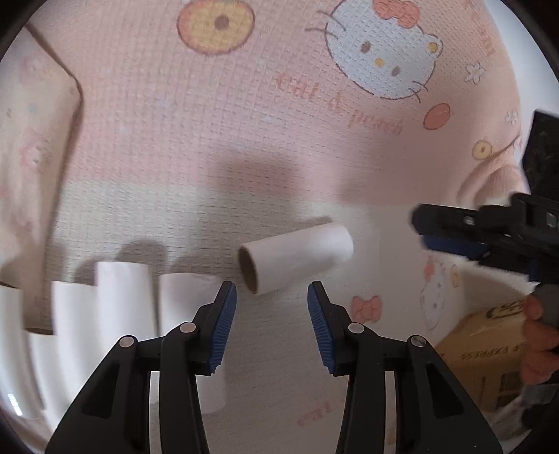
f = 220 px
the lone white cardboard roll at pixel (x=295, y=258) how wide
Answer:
approx. 1.6 inches
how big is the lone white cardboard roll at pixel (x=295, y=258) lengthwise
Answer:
approx. 4.2 inches
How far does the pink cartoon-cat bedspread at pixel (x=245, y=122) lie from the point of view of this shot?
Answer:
approx. 7.4 inches
